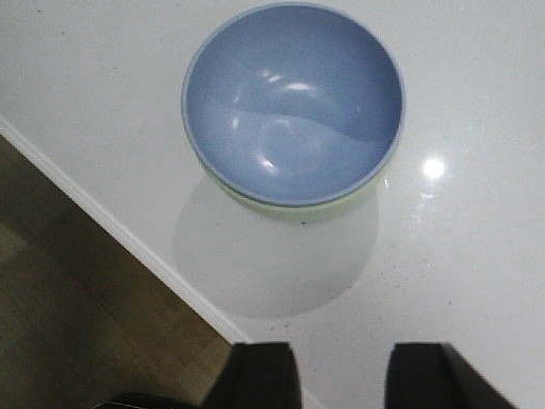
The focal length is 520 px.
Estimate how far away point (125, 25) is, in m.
0.44
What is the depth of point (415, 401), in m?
0.09
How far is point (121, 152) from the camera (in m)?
0.39
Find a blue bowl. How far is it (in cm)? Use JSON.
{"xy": [294, 94], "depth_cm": 37.8}
